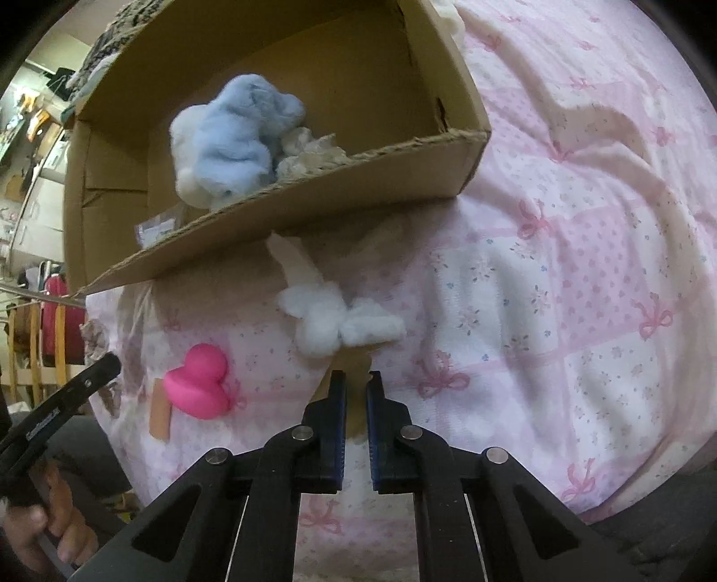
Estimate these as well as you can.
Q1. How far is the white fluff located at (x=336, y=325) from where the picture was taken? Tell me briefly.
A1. Measured from the camera, the white fluff located at (x=336, y=325) is 11.0 cm away.

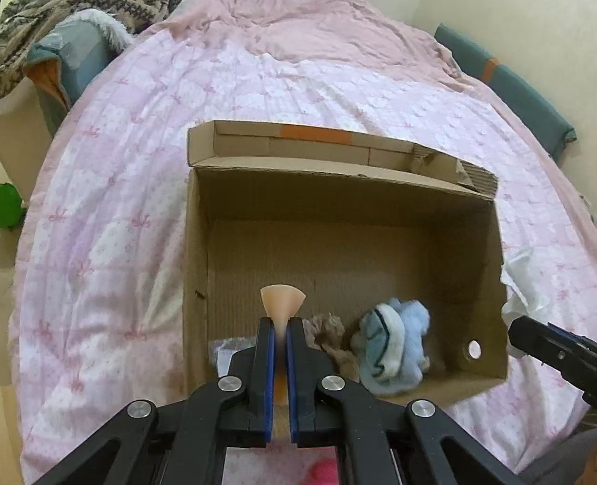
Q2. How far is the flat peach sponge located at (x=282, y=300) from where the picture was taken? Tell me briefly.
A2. Measured from the camera, the flat peach sponge located at (x=282, y=300) is 11.9 cm away.

